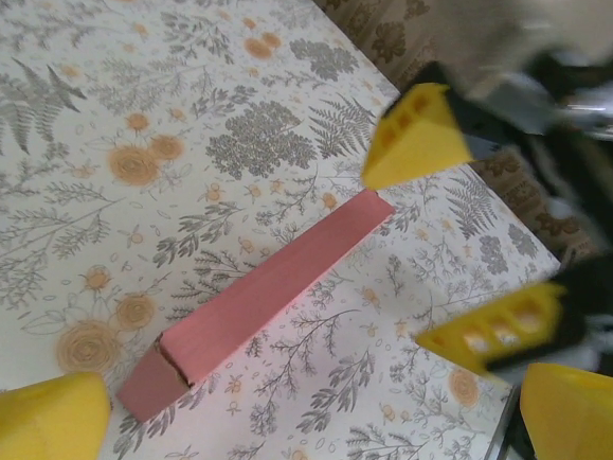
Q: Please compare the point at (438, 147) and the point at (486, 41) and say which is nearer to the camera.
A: the point at (486, 41)
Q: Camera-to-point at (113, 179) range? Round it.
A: 37cm
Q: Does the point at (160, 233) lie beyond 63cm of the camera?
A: no
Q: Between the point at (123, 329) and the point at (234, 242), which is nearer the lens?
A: the point at (123, 329)
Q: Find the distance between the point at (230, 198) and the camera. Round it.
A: 42cm
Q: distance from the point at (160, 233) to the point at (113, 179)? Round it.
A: 7cm
